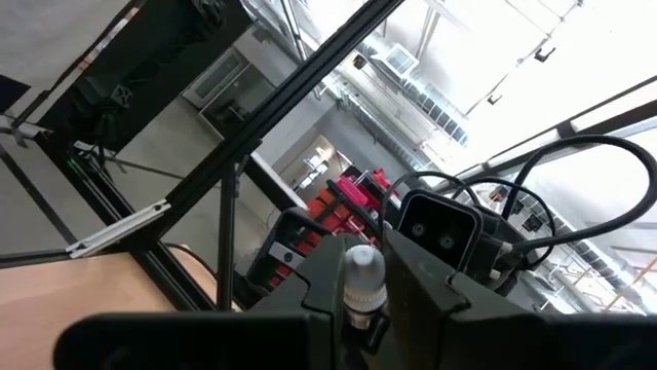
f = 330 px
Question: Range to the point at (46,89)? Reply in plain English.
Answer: About 2.09 meters.

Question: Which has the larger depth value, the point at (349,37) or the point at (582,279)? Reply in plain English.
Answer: My answer is the point at (582,279).

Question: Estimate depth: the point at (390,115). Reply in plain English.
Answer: Its depth is about 4.41 meters.

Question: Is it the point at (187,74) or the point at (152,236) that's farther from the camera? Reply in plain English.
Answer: The point at (187,74) is more distant.

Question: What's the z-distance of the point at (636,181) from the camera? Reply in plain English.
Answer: 2.75 meters from the camera.

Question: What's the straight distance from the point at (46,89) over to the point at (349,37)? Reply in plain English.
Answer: Close to 2.42 meters.

